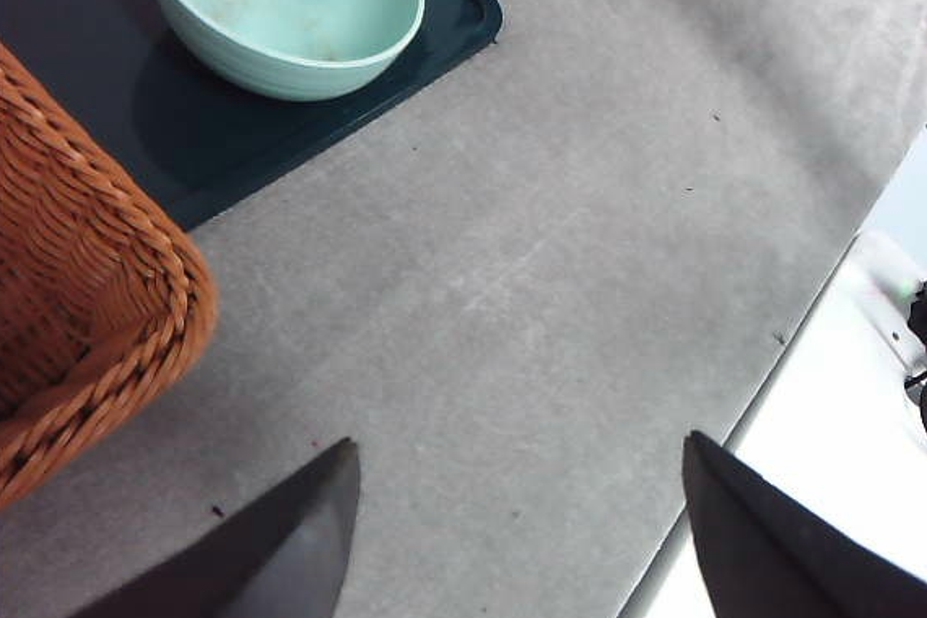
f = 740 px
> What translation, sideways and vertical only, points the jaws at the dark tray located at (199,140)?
Left 14.7 cm and up 1.3 cm
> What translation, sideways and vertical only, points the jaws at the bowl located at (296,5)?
Left 11.8 cm and up 6.9 cm
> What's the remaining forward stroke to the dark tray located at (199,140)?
22.9 cm
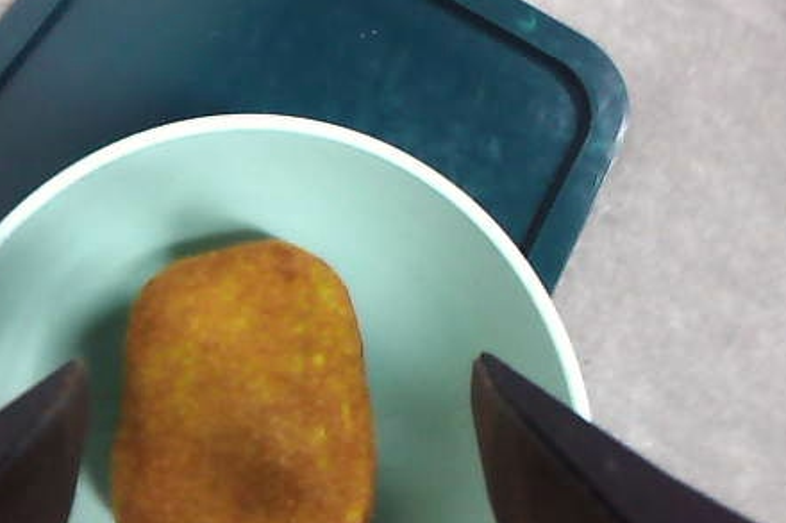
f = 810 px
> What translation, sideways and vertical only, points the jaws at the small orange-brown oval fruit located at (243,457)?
Left 0.8 cm and down 3.1 cm
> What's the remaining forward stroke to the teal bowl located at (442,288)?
5.2 cm
